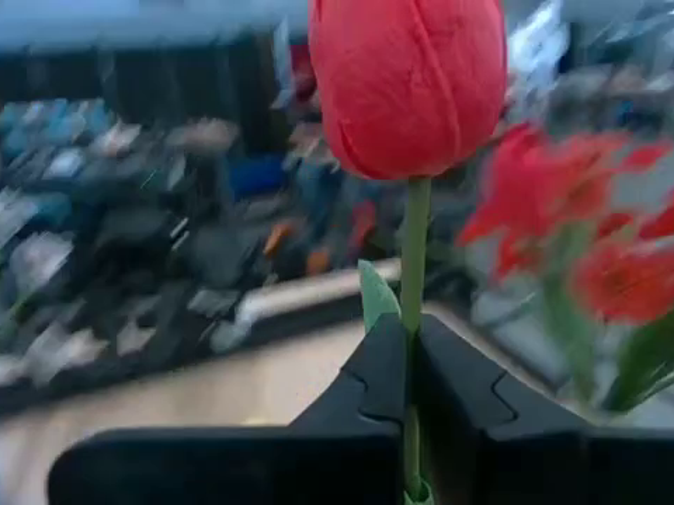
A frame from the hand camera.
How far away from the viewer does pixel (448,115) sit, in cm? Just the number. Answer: 8.6
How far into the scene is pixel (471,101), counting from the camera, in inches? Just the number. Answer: 3.4
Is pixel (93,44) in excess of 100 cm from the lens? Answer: Yes
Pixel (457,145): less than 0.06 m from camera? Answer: No
